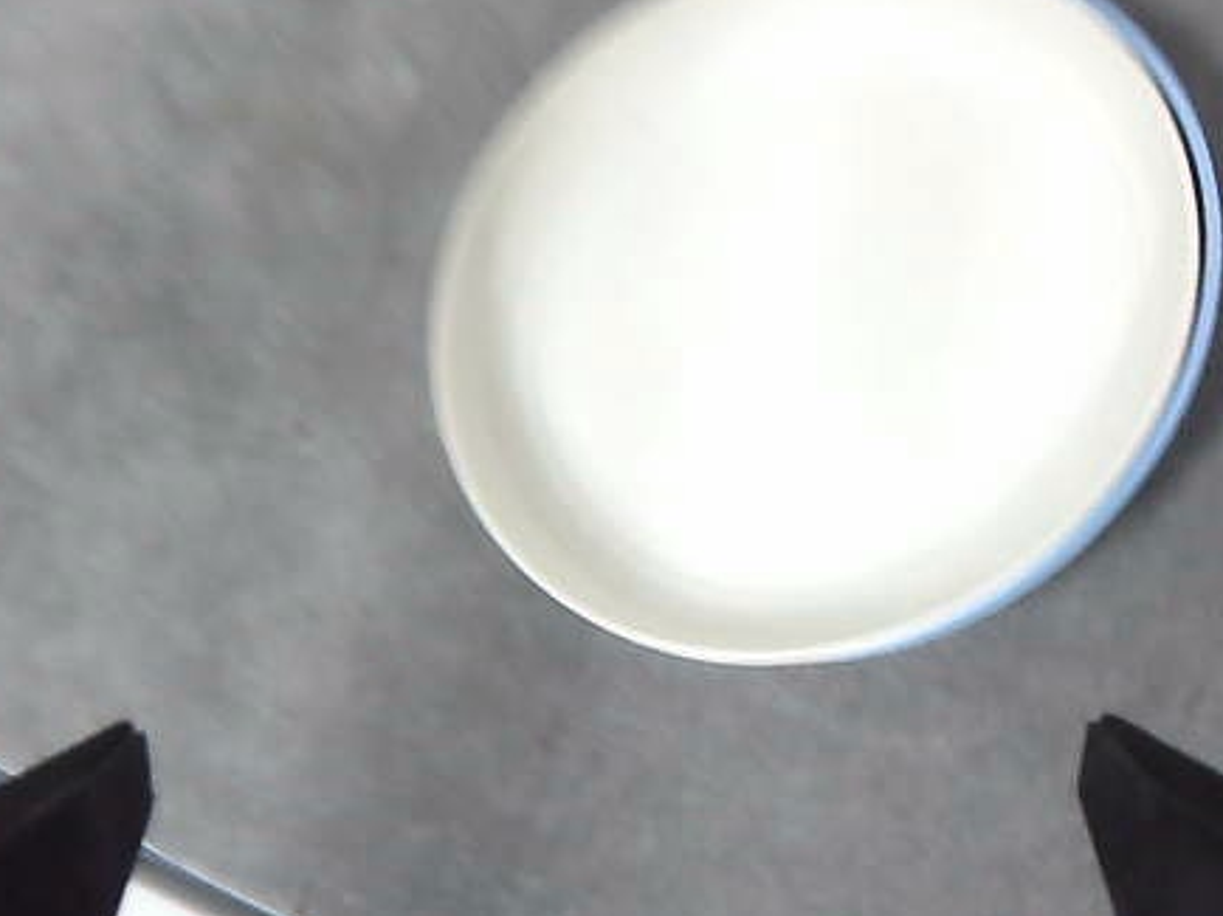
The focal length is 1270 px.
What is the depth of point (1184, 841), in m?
0.10
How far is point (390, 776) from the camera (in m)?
0.40
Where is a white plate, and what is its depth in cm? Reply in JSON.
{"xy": [827, 277], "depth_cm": 35.5}
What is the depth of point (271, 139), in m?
0.49
